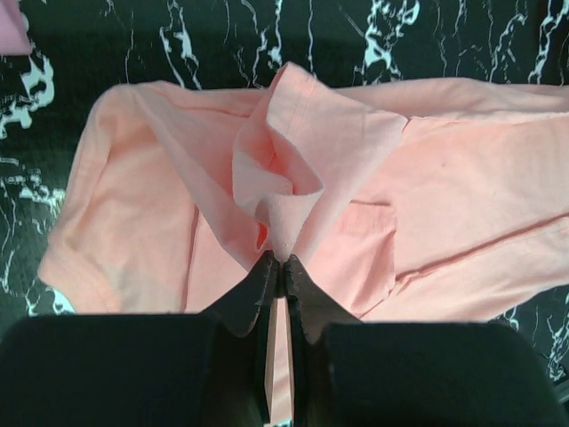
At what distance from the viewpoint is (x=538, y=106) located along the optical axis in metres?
0.354

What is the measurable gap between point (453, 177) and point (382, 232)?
3.82 inches

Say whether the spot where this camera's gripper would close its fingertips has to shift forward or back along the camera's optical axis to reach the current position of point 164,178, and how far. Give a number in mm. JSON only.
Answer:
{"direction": "forward", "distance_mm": 93}

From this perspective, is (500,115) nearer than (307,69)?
No

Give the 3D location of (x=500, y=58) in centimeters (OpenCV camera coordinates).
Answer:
(22.0, -16.2, 35.0)

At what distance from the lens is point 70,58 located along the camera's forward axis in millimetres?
208

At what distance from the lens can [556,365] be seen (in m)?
0.523

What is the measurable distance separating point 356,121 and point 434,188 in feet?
0.449

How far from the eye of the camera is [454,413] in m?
0.028

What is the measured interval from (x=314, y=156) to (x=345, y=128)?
0.110 feet

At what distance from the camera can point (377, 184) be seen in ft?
1.020

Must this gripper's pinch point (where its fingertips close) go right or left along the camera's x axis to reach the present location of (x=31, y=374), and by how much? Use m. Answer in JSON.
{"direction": "left", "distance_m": 0.020}

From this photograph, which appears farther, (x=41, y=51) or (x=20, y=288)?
(x=20, y=288)

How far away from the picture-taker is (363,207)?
1.017ft

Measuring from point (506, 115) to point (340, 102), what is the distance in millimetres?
202

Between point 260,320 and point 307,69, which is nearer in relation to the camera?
point 260,320

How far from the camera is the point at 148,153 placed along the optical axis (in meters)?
0.233

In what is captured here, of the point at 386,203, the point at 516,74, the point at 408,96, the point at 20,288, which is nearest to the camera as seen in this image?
the point at 20,288

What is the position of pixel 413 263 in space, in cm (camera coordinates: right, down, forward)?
(13.0, 4.8, 35.2)

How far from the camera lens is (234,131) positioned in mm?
241

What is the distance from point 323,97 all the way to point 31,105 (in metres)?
0.183

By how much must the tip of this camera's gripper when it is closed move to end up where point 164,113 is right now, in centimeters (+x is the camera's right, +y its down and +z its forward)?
(-7.6, -8.6, 7.3)

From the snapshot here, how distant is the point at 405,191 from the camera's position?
326 millimetres

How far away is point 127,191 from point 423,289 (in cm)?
29.8

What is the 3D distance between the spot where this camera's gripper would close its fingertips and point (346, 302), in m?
0.199

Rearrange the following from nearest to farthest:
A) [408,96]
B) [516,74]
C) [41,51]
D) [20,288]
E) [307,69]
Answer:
[41,51]
[20,288]
[307,69]
[408,96]
[516,74]

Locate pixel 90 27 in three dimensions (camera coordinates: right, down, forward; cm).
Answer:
(-11.9, -11.6, 20.9)
